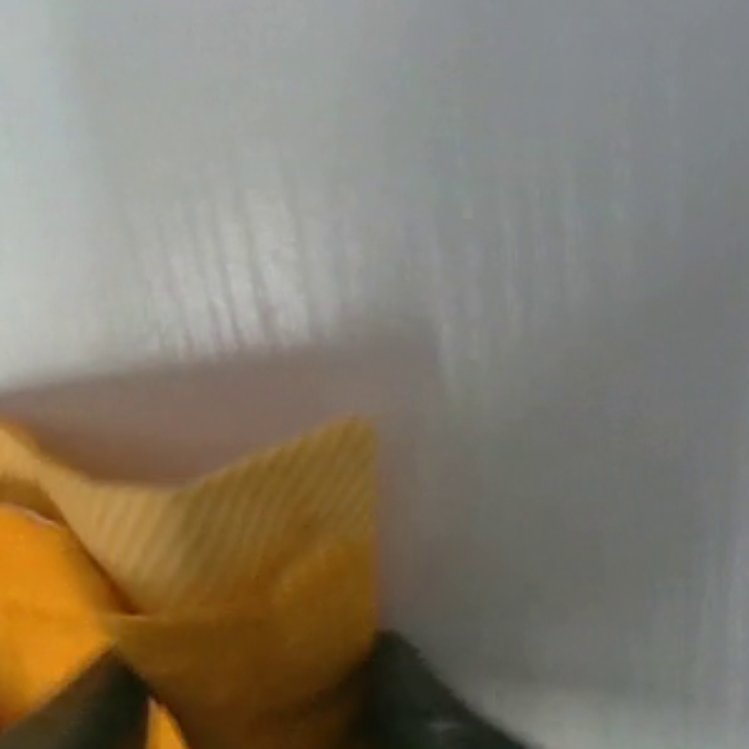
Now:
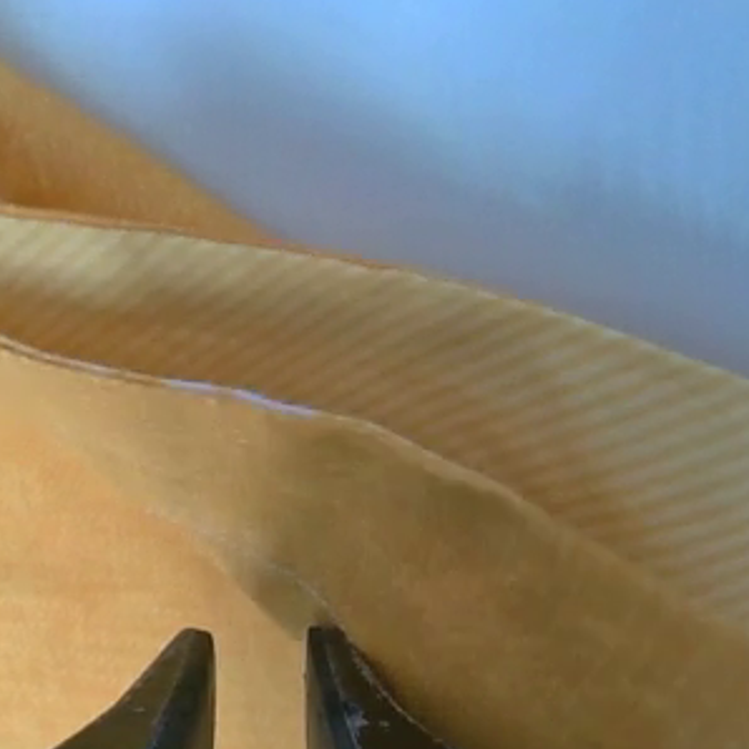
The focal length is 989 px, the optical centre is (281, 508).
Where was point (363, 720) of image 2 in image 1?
on the gripper
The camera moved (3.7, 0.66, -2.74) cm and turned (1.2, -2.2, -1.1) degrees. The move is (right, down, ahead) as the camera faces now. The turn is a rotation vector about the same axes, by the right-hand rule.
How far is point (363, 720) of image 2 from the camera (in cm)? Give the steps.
In image 1: it moves with the camera, so can't triangulate
Estimated depth ≈ 10.5 cm
